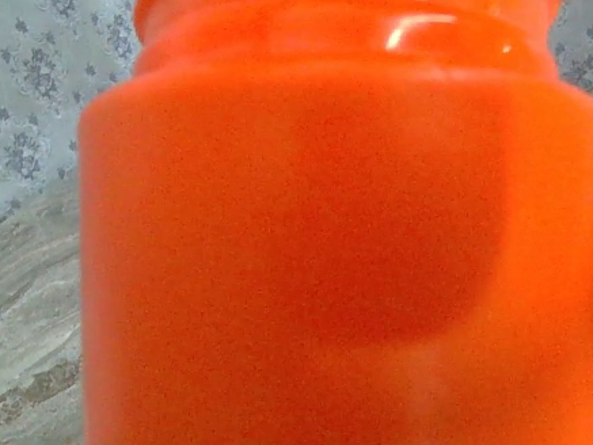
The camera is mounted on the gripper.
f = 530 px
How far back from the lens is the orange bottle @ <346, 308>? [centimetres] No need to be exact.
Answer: 4 cm.
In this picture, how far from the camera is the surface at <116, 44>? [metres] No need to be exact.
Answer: 0.64 m, roughly.
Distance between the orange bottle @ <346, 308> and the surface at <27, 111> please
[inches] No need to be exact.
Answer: It comes to 24 in.
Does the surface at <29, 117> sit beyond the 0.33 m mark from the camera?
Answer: yes
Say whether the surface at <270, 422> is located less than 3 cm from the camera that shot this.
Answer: no
